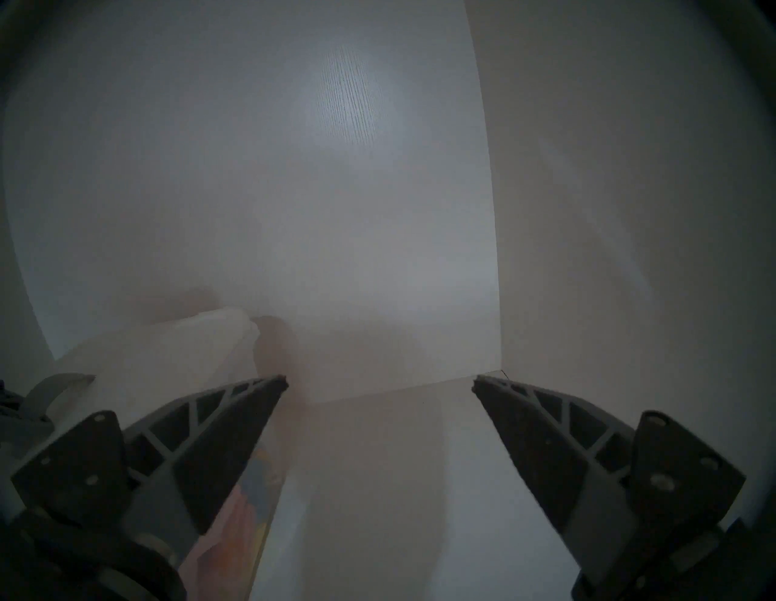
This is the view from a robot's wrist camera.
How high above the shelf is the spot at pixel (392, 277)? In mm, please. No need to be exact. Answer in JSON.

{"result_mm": 224}

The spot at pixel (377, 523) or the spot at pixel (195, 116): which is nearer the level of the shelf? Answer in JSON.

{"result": "spot at pixel (377, 523)"}

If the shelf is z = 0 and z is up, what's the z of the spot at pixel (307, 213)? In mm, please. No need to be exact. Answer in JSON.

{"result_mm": 349}

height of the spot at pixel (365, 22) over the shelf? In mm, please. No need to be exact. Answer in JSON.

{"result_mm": 602}

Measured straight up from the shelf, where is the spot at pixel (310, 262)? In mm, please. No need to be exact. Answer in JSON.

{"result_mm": 274}

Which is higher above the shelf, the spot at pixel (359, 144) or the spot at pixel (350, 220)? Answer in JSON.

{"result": "spot at pixel (359, 144)"}

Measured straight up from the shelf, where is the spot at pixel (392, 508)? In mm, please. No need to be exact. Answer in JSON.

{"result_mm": 0}

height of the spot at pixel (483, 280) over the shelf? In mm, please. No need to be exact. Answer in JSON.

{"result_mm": 189}

